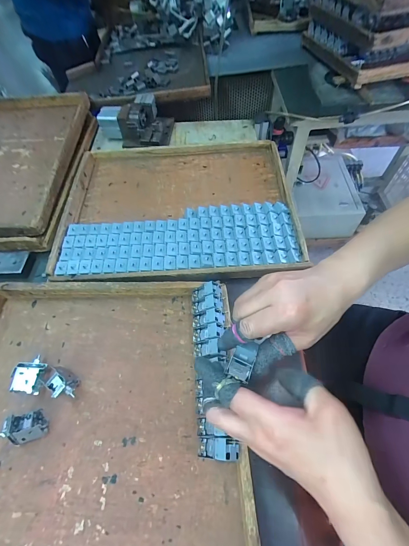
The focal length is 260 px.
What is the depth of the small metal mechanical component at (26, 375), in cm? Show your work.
Endpoints: (38, 355), (32, 395)
True span ≈ 5.8 cm
Span in the image = √((38 - 32)² + (395 - 355)²) = 40 px
Depth = focal length · true span / span in the image = 260 · 5.8 / 40 = 37.7 cm
